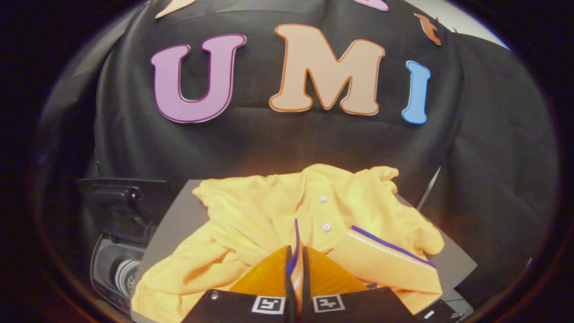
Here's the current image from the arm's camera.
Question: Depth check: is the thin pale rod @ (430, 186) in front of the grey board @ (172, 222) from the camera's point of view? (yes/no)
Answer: No.

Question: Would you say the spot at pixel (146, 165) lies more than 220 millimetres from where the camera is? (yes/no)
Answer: Yes.

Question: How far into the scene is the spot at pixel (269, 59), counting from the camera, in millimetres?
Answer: Looks like 402 millimetres.

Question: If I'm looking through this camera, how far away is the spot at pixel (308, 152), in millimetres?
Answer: The camera is 546 millimetres from the spot at pixel (308, 152).

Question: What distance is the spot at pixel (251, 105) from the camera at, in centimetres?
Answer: 46.4 centimetres, roughly.

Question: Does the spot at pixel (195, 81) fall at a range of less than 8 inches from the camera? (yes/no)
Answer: No.

